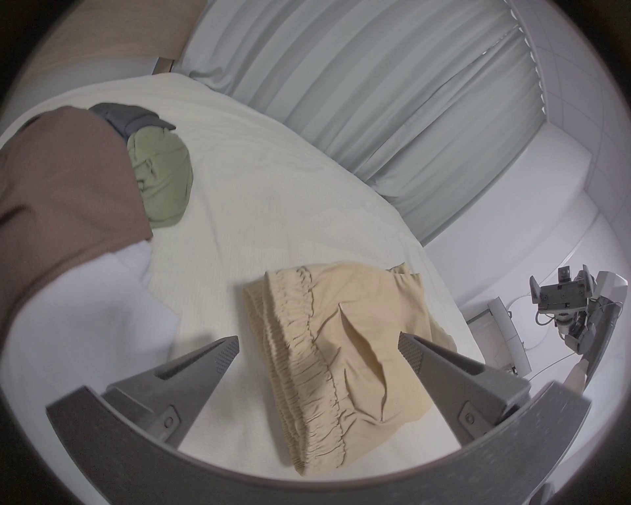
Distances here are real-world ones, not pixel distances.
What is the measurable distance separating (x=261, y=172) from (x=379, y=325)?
1.073 ft

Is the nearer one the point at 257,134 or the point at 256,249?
the point at 256,249

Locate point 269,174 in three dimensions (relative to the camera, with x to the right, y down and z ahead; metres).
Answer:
(-0.091, -0.157, 0.320)

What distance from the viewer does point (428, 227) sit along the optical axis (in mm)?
1727

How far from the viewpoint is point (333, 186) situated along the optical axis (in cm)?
55.9

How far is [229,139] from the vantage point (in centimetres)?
31.4

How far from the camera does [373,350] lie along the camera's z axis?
0.133 meters

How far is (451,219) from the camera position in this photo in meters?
1.655

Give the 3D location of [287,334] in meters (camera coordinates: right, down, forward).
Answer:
(-0.018, 0.053, 0.104)

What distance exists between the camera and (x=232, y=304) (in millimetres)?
135

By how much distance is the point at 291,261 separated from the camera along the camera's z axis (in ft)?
0.695

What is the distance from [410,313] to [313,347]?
0.221m

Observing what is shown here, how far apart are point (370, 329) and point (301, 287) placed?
0.095 m

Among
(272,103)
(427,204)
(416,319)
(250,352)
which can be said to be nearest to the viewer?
(250,352)

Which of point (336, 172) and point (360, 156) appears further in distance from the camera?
point (360, 156)

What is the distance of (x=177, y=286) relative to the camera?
11.2 centimetres

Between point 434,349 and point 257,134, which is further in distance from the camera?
point 257,134

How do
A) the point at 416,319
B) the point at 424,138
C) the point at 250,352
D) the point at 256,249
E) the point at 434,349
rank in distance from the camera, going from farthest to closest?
the point at 424,138 > the point at 416,319 > the point at 256,249 > the point at 250,352 > the point at 434,349

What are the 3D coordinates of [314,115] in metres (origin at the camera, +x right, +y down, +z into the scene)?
(-0.006, -0.825, 0.852)

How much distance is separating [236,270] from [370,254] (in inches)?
11.80

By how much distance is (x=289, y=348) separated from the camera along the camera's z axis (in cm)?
10.2

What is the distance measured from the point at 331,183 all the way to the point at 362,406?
595mm

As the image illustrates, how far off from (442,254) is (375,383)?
2.170m
